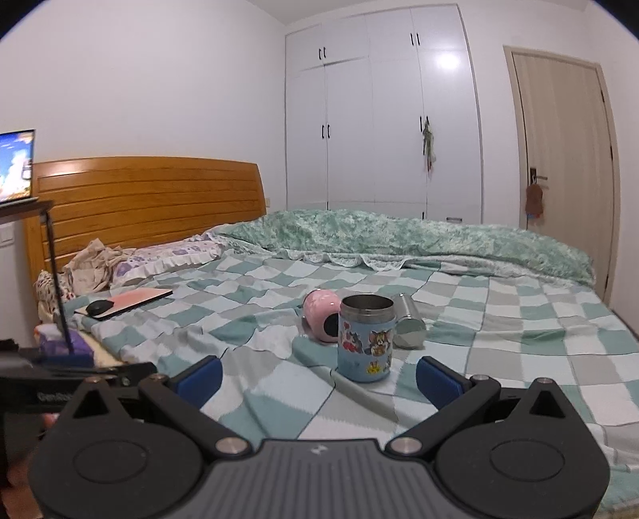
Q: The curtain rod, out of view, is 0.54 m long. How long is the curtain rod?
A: 0.54 m
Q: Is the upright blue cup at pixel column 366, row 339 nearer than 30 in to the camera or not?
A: Yes
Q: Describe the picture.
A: A gripper faces a bed in a white-walled bedroom, with a few cups lying or standing on the covers and a closed door in the background.
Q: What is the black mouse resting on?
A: a pink mouse pad
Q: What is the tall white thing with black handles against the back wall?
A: a wardrobe
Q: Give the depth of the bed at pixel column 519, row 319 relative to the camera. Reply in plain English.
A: Looking through the camera, the bed at pixel column 519, row 319 is about 22.6 in away.
